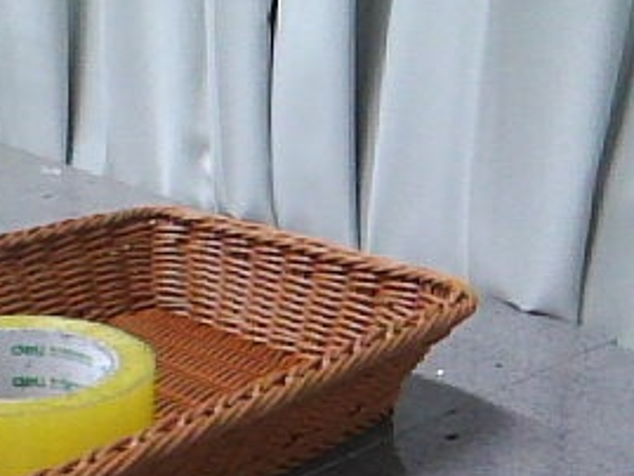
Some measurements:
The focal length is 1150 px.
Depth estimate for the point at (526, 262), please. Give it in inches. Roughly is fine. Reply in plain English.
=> Along the camera's viewing axis, the point at (526, 262) is 29 in out.
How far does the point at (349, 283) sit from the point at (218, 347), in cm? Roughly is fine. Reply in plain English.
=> Measured in 3D, the distance from the point at (218, 347) to the point at (349, 283) is 8 cm.
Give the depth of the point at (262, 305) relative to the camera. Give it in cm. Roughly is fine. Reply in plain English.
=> From the lens, the point at (262, 305) is about 64 cm away.
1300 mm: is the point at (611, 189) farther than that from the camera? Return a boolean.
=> false
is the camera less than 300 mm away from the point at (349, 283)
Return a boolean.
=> false
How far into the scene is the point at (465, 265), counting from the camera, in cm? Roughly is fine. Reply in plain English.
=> The depth of the point at (465, 265) is 78 cm.
